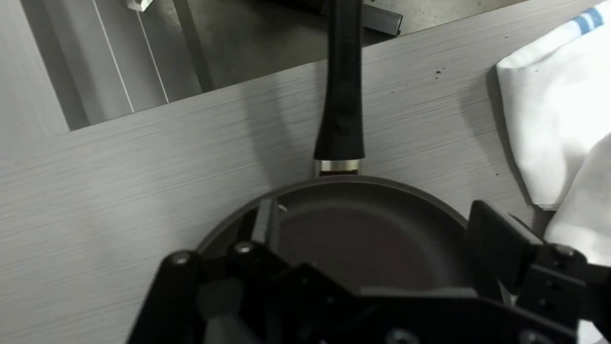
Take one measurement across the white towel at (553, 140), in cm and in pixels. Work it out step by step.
True size ~ 17.0 cm
Endpoints: (553, 30), (553, 209)
Apparent size = 209 - 30 = 179 px
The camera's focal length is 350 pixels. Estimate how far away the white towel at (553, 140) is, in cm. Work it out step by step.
Depth = focal length * true size / apparent size = 350 * 17.0 / 179 = 33.2 cm
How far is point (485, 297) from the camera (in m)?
0.321
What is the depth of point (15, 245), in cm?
35.0
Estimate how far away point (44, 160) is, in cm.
33.7
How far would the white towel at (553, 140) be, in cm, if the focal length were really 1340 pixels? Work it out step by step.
Depth = focal length * true size / apparent size = 1340 * 17.0 / 179 = 127.3 cm
